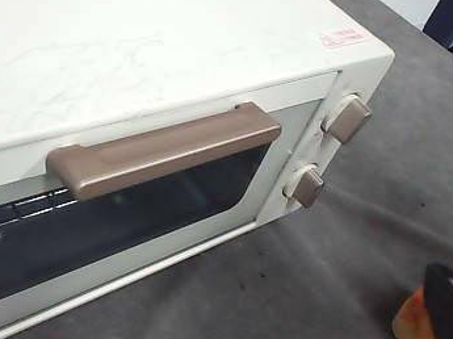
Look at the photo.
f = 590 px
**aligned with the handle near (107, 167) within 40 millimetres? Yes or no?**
No.

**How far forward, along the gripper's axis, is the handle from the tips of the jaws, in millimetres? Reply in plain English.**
Looking down the gripper's axis, the fingertips are behind the handle by 148 millimetres.

